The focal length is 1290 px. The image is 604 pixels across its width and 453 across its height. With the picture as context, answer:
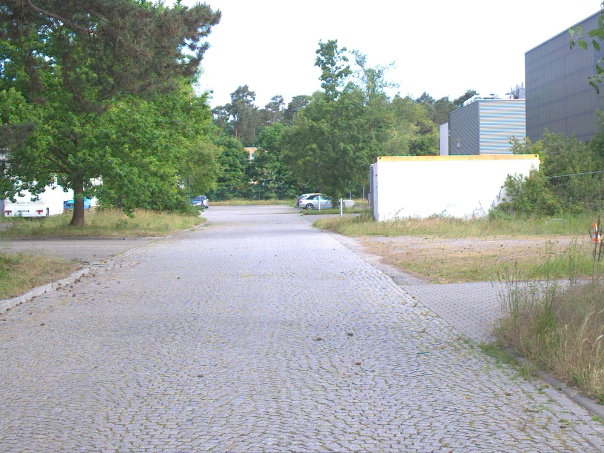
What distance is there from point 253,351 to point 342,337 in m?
1.50

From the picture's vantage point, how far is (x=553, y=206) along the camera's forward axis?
4765cm

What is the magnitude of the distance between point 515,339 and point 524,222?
32494mm

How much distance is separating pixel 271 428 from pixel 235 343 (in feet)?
16.2

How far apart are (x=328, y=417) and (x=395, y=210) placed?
39.7 m

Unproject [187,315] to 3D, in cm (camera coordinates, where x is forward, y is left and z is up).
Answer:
(1657, 146, -113)

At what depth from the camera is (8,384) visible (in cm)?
1089

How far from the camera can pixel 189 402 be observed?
384 inches

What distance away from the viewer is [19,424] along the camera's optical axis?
29.2ft

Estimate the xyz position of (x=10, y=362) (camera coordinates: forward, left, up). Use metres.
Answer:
(12.42, 2.79, -1.29)

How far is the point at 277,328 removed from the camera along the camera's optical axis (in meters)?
15.0

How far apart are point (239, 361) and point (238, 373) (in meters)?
0.76

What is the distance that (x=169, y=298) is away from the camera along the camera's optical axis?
1936cm

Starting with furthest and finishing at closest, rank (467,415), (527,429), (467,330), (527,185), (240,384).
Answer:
(527,185) > (467,330) > (240,384) > (467,415) > (527,429)

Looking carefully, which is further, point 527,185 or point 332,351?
point 527,185

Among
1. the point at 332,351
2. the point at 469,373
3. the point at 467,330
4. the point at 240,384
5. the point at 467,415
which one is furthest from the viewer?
the point at 467,330

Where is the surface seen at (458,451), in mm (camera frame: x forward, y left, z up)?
(7966, -967, -1377)

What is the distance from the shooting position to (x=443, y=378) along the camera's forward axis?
1110 centimetres

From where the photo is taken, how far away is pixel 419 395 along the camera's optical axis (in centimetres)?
1011

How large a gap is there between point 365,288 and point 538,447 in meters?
12.5

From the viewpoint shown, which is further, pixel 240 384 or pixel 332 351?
pixel 332 351

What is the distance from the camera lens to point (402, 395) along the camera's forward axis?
10.1m

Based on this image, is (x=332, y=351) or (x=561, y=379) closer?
(x=561, y=379)
